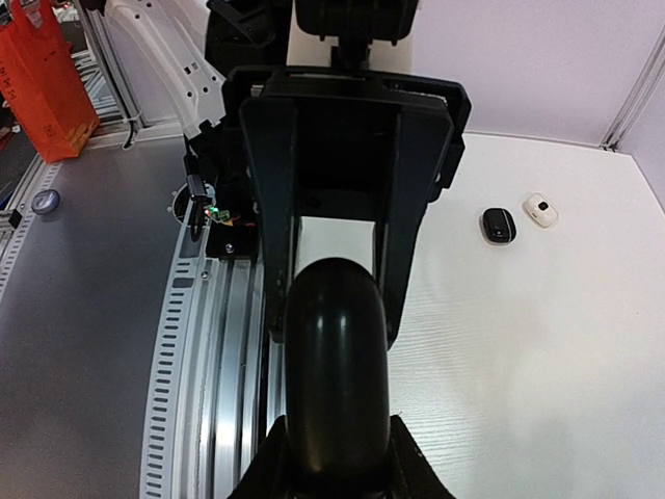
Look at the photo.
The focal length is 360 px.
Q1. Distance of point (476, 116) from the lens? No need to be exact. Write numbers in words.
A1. sixty-two centimetres

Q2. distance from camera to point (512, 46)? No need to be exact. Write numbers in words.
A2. forty-eight centimetres

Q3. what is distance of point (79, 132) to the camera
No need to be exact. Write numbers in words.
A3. fifty-six centimetres

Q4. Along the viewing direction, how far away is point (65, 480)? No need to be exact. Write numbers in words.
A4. twenty-eight centimetres

